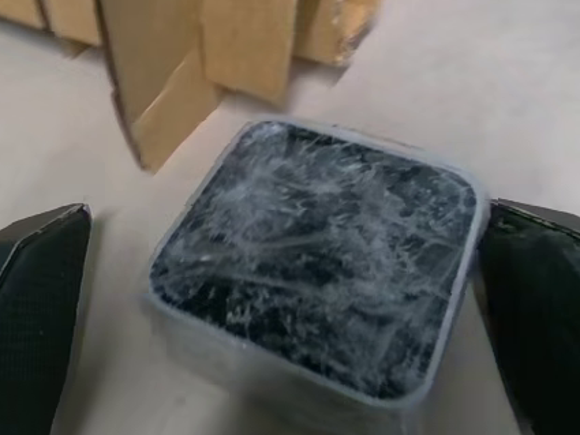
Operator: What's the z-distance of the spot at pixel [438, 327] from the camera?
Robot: 7.7 cm.
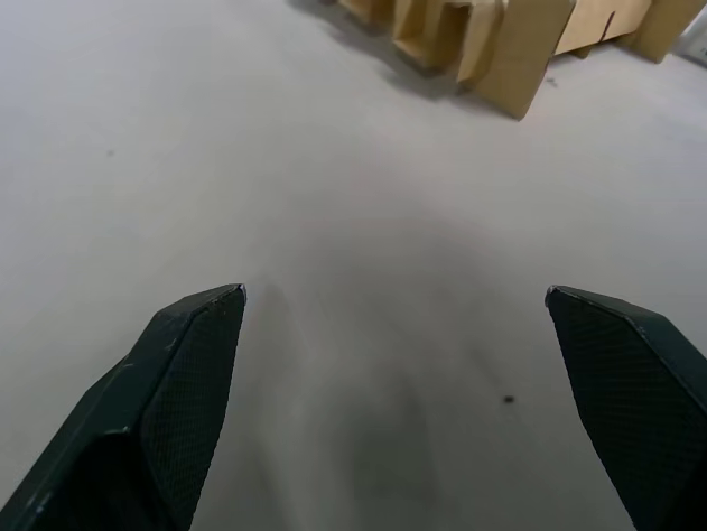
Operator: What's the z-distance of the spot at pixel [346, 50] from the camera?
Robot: 20.0 cm.
